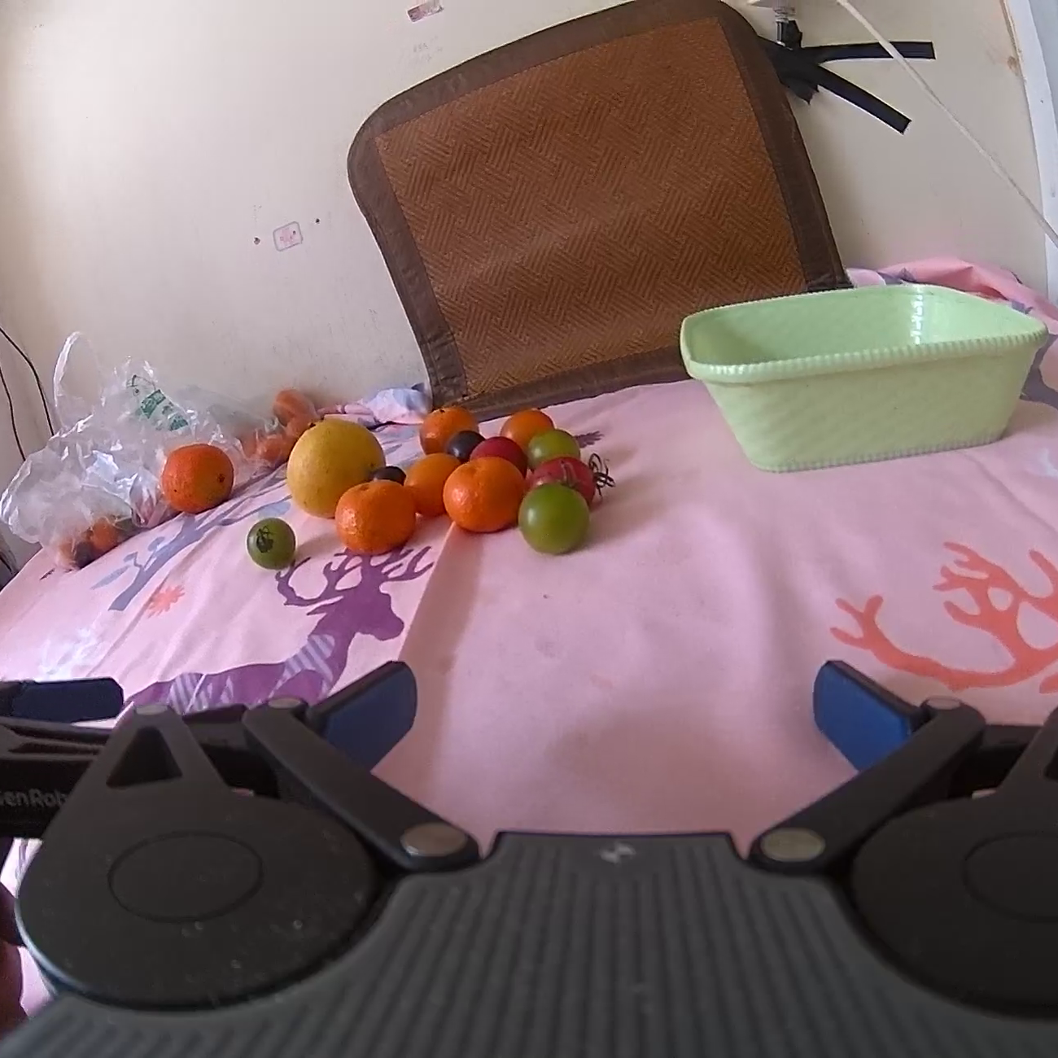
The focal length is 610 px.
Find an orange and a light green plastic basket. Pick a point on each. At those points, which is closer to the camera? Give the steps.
Orange: at (484, 490), depth ≈ 26.5 cm
Light green plastic basket: at (872, 373), depth ≈ 21.8 cm
Comparison: 21.8 < 26.5
Closer: light green plastic basket
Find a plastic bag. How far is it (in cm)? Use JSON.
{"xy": [90, 487], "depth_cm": 44.7}
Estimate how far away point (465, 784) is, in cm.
15.1
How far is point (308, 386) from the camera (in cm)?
57.5
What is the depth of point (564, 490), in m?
0.24
